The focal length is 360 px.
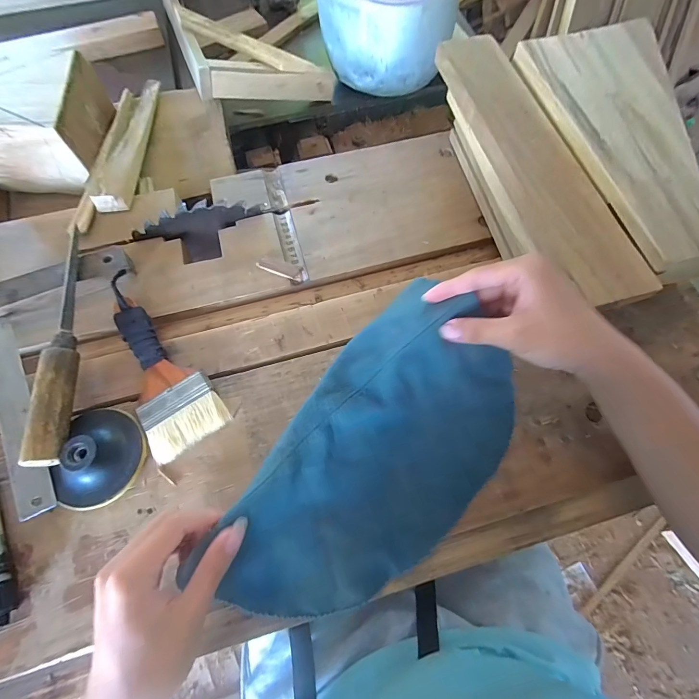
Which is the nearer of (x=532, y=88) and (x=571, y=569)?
(x=532, y=88)

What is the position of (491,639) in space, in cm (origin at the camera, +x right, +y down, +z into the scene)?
(15.2, 31.1, 38.6)

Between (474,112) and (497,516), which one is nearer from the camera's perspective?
(497,516)

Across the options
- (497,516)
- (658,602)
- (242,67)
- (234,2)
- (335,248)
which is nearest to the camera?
(497,516)

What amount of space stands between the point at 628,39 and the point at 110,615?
2.410 feet

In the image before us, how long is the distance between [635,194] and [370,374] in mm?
294

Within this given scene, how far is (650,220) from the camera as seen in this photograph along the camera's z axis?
31.6 centimetres

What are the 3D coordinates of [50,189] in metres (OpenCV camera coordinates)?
(-0.419, -0.224, 0.504)

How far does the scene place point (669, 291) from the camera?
16.09 inches

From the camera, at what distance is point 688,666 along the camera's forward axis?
100.9cm

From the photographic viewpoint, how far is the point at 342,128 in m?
0.68

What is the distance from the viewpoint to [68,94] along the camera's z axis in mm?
449

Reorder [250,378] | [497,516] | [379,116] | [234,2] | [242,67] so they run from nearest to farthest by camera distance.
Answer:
[497,516]
[250,378]
[242,67]
[379,116]
[234,2]

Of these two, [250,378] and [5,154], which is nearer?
[250,378]

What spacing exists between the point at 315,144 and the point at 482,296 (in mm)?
506

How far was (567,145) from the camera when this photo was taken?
0.37 meters

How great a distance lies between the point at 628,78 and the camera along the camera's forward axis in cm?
39.3

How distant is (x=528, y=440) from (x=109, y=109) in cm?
71.1

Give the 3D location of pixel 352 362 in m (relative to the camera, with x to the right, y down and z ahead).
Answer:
(0.003, 0.011, 0.319)

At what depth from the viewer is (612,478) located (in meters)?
0.34

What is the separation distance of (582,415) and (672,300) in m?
0.18

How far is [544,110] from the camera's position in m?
0.39

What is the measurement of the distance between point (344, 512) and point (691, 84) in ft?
9.39
